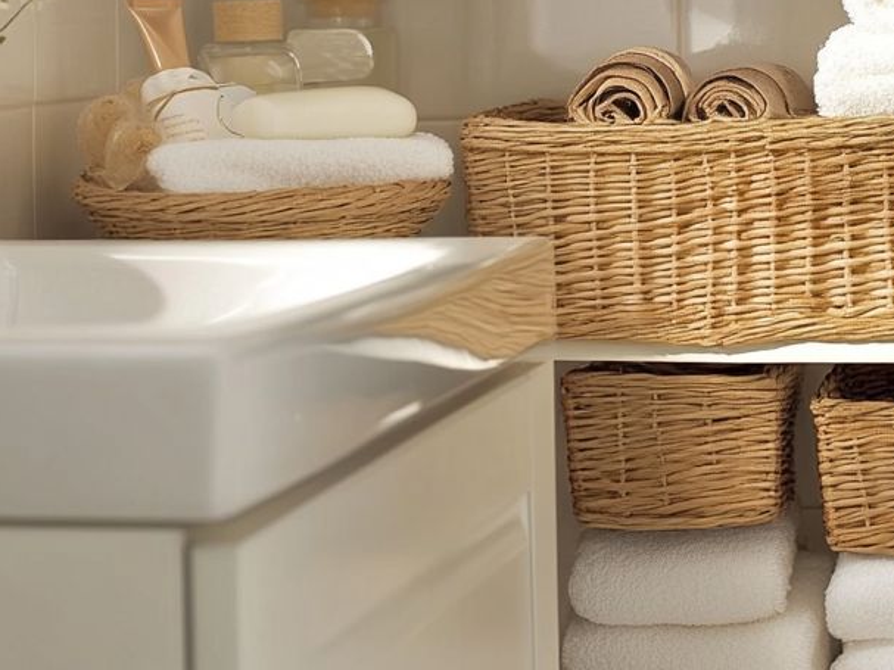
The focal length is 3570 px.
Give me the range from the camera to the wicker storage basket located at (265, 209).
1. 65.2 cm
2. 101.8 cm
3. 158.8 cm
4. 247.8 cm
4
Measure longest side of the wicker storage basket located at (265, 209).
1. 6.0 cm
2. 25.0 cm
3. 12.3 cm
2
